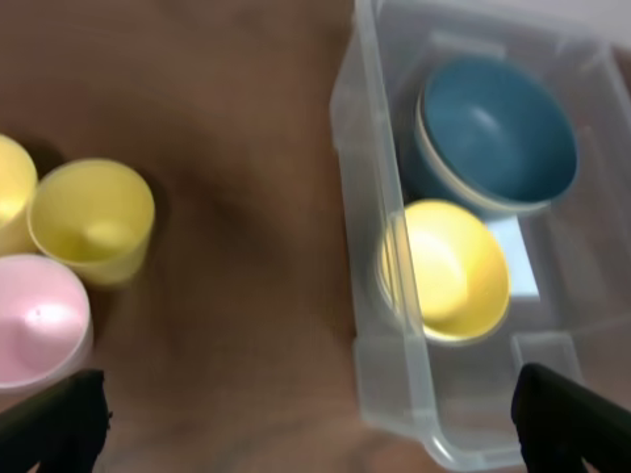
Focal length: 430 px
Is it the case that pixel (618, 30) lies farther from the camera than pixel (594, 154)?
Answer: Yes
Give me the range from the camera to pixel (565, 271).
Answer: Approximately 46.8cm
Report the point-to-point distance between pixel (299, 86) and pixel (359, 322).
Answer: Approximately 27.0cm
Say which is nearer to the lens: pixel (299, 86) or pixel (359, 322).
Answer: Pixel (359, 322)
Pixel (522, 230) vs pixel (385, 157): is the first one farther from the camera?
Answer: Yes
